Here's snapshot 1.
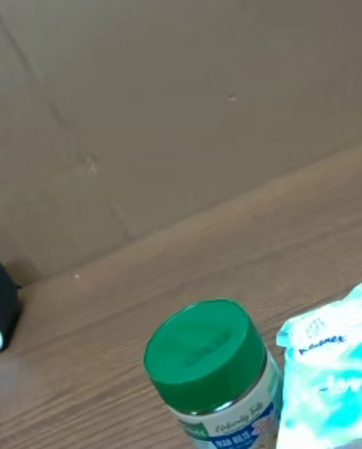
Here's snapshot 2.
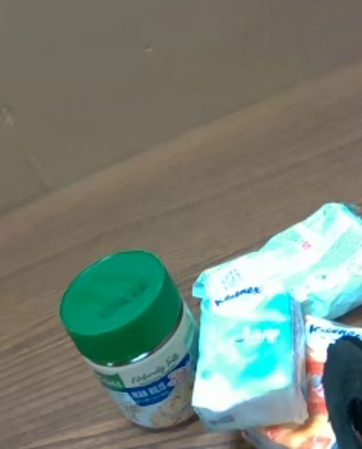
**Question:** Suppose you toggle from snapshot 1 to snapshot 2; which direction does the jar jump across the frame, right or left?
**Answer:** left

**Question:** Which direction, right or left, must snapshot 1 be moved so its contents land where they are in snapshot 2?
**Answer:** left

